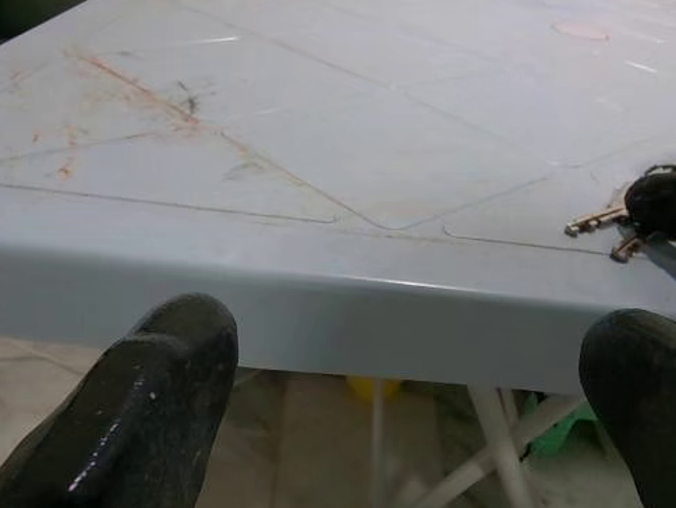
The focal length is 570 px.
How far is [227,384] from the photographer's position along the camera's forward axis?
0.10 m

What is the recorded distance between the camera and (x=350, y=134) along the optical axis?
263 millimetres

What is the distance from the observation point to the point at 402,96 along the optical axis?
1.019 feet

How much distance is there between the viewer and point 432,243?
0.20 metres

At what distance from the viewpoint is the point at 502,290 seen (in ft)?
0.59

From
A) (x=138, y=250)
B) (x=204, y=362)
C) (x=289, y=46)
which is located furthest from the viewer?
(x=289, y=46)

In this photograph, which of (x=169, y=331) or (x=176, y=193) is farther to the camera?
(x=176, y=193)

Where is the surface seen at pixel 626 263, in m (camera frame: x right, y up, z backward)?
(0.105, -0.003, -0.197)

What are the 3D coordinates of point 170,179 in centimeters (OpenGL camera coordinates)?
(-6.3, 2.8, -21.5)

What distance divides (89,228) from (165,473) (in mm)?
135

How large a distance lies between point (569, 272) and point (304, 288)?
92mm

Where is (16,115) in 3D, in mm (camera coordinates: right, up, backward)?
(-137, 59, -246)

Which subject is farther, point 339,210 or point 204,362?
point 339,210

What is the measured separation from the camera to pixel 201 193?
209 mm

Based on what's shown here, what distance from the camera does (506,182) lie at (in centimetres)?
24.0

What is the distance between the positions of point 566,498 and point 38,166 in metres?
0.91

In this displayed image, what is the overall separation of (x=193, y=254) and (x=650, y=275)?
6.21 inches

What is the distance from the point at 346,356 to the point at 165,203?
0.274 feet

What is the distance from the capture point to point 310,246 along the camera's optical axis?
18.8 cm

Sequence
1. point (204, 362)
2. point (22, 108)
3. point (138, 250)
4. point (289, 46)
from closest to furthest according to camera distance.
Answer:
1. point (204, 362)
2. point (138, 250)
3. point (22, 108)
4. point (289, 46)

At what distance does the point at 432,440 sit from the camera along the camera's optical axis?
93.1 cm

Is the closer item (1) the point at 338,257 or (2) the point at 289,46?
(1) the point at 338,257
